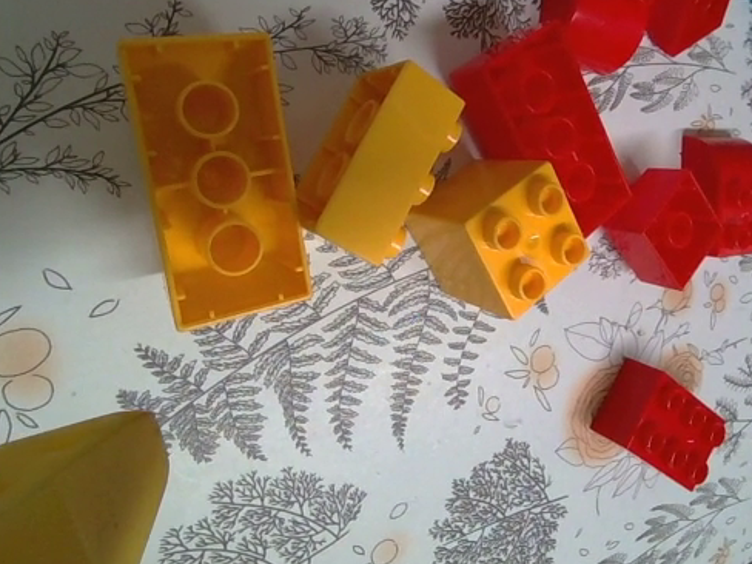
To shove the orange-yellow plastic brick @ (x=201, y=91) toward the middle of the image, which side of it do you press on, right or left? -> left
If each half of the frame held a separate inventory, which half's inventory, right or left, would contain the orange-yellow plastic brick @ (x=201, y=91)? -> left
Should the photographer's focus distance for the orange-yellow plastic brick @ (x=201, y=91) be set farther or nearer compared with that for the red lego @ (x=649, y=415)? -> nearer
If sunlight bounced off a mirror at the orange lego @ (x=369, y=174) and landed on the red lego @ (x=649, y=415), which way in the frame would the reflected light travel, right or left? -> right
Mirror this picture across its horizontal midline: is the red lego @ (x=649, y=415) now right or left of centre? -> right
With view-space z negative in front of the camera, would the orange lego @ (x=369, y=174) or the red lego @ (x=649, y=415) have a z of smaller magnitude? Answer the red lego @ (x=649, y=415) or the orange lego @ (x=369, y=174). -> the orange lego
